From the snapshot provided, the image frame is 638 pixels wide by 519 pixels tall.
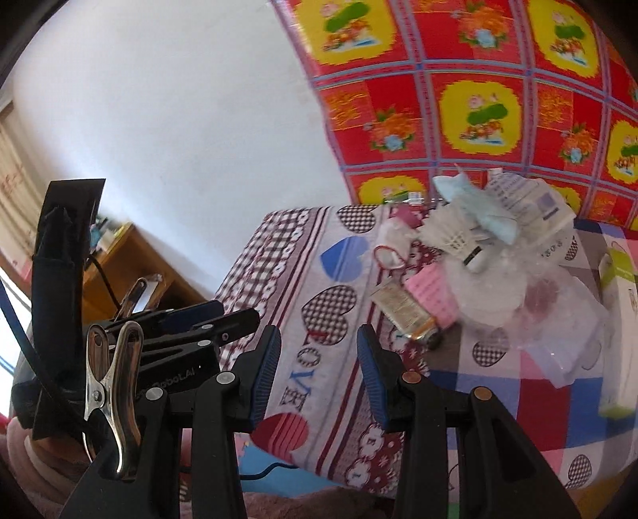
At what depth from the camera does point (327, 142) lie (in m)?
0.342

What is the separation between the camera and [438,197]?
0.345 meters

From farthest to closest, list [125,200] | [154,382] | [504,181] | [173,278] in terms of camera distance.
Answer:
1. [173,278]
2. [125,200]
3. [504,181]
4. [154,382]

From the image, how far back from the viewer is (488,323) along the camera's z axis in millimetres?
205

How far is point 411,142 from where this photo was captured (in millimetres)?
294

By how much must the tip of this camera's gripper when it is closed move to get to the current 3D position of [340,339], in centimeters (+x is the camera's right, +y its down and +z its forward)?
(2.4, 4.8, 14.9)

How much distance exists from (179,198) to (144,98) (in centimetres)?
31.3

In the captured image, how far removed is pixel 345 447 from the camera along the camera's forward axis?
19.4cm

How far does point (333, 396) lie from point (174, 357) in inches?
7.65

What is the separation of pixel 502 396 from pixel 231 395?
24.7 centimetres

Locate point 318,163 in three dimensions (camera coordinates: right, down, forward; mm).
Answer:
(-1, -173, 384)

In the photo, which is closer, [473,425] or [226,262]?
[473,425]

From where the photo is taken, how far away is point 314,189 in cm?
43.5

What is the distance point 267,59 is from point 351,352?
40.7 centimetres

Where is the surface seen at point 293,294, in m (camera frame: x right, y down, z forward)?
(-0.037, 0.038, 0.346)

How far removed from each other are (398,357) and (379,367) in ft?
0.038

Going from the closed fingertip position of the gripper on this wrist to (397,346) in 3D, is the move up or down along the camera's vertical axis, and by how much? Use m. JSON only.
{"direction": "down", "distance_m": 0.049}

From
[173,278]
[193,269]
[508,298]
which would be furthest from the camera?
[173,278]

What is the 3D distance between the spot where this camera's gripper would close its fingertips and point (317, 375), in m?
0.154

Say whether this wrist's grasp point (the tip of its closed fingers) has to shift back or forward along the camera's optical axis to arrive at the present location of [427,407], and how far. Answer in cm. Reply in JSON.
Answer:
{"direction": "back", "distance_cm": 6.8}

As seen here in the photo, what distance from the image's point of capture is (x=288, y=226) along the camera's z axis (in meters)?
0.455

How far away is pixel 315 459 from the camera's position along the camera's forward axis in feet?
0.632

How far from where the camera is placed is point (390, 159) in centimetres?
32.8

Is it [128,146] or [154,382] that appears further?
[128,146]

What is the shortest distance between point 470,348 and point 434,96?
0.297 m

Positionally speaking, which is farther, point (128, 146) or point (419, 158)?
point (128, 146)

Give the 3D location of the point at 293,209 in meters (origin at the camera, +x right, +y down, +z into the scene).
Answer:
(-0.054, -0.118, 0.493)
